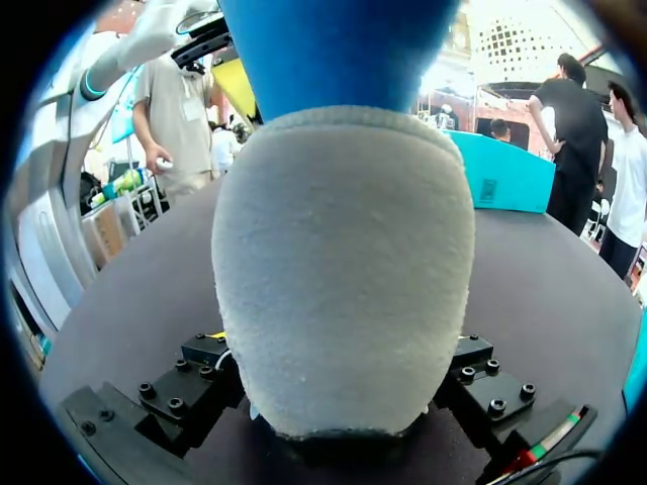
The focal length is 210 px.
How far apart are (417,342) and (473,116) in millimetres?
6430

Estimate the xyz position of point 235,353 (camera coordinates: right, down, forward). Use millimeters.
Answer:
(-30, 31, 52)

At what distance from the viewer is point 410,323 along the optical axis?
0.150ft

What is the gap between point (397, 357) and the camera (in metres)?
0.04

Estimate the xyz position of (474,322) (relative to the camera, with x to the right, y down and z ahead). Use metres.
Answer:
(0.105, 0.057, 0.133)

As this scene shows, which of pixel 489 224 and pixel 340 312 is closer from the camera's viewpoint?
pixel 340 312

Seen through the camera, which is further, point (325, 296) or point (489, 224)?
point (489, 224)

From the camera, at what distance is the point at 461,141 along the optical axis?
0.31m

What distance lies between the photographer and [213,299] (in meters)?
0.16

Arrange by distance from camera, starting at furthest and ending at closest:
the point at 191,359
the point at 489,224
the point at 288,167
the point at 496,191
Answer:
the point at 496,191 > the point at 489,224 > the point at 191,359 > the point at 288,167

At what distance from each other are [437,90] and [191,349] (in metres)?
6.67

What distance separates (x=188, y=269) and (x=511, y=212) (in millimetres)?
561

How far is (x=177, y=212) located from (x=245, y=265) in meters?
0.45

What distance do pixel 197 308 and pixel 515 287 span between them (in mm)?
299

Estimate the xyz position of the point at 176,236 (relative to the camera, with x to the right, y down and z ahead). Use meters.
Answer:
(-0.249, -0.018, 0.259)

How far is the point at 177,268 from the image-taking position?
0.19 m

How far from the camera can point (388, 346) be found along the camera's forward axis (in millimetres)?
44

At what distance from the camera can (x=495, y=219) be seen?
303 millimetres

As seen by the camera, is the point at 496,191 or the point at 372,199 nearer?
the point at 372,199

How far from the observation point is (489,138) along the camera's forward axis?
26.9 cm

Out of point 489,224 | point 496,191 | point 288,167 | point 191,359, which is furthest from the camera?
point 496,191

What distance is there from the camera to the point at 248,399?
9.0 cm
